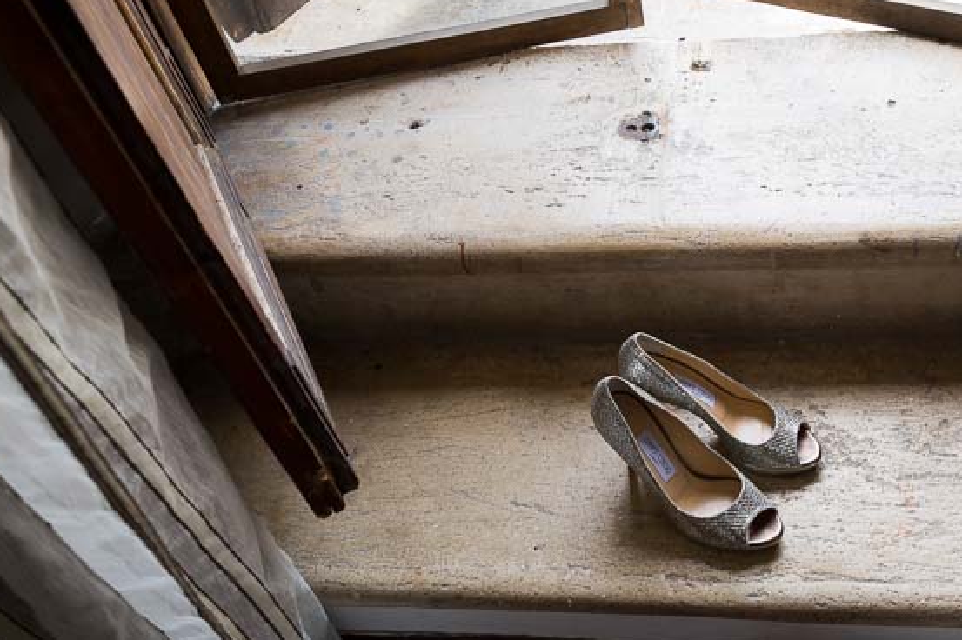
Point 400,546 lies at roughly 1173 millimetres from the camera.
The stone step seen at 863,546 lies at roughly 1128 millimetres from the camera.
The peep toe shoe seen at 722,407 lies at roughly 1226 millimetres from the camera.
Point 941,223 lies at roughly 1196 millimetres from the camera.
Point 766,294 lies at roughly 1267 millimetres from the camera.
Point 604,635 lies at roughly 1224 millimetres from the camera.
